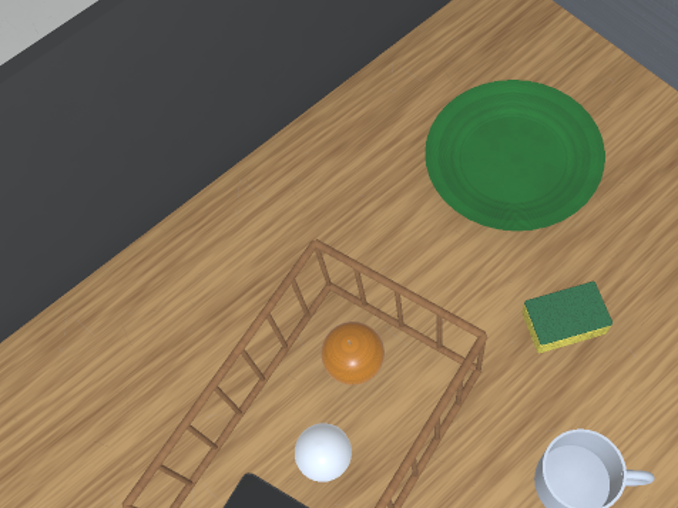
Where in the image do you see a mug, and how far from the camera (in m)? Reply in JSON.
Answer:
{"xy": [583, 475], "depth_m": 0.879}

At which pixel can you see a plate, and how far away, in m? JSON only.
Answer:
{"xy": [514, 155], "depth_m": 1.073}

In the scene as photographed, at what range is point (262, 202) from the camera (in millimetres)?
1092

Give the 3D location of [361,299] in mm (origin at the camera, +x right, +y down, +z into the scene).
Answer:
(28, 58, 976)

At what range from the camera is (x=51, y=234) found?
96.7cm

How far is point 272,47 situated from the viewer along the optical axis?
100.3 cm

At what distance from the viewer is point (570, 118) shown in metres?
1.076

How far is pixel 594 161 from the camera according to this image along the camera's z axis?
103.9cm

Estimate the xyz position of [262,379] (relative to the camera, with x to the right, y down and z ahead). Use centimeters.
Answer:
(-9.4, 15.6, 96.1)

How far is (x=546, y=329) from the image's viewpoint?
0.925 meters

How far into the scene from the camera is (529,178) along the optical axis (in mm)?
1055

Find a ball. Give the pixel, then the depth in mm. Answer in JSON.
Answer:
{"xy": [322, 453], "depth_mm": 865}

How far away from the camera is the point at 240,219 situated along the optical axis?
1084 millimetres
